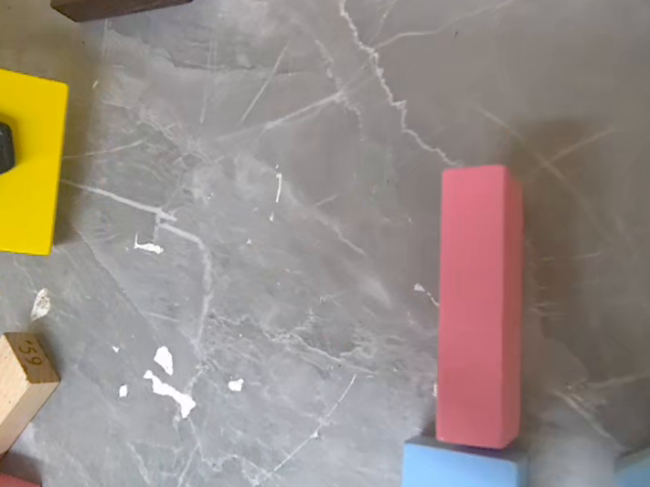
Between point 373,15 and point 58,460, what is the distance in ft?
0.612

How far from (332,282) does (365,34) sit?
0.241 ft

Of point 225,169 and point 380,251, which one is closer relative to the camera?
point 380,251

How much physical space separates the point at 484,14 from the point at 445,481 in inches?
4.74

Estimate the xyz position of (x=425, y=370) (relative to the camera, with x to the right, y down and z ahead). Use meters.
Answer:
(0.028, 0.034, 0.175)

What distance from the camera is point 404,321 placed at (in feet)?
0.590

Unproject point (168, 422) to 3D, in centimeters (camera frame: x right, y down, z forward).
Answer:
(-5.4, 5.8, 20.7)

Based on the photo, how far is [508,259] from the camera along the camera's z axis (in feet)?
0.489

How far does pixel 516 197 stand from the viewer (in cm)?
15.7

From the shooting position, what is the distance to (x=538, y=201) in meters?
0.170

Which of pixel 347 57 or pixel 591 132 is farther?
pixel 347 57

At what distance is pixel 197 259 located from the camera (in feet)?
0.693

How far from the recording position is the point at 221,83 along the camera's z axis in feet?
0.712

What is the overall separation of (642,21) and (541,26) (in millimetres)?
24

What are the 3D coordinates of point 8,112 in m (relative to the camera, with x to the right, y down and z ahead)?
(-0.120, -0.046, 0.226)

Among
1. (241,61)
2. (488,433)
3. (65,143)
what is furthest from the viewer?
(65,143)

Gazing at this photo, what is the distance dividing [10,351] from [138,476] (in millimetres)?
67

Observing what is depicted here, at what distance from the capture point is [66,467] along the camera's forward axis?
0.732ft

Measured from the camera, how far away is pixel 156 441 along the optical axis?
8.19 inches

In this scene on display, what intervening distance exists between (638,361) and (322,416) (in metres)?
0.085

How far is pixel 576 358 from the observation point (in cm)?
16.1

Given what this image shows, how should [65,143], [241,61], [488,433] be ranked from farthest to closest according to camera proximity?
[65,143] → [241,61] → [488,433]

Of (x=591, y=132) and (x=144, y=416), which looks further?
(x=144, y=416)
